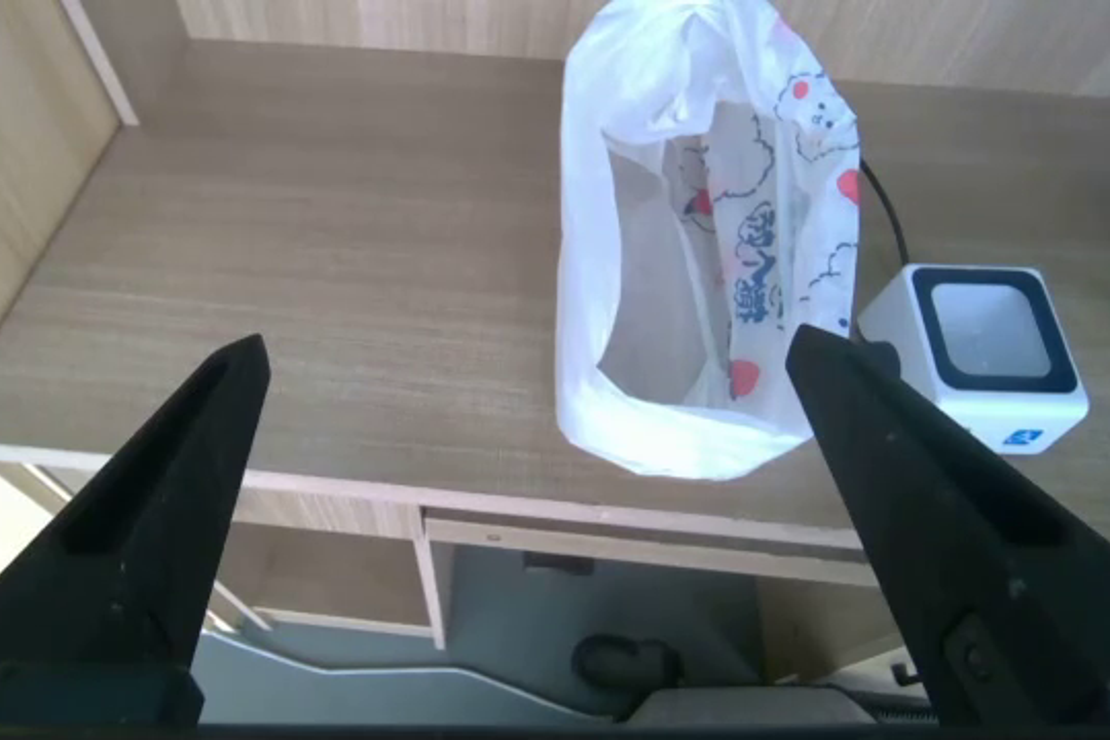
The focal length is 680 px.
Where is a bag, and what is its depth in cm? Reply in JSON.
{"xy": [708, 227], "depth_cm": 52.3}
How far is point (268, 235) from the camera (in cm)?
54.1
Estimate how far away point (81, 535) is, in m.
0.086
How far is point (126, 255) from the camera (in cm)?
52.8
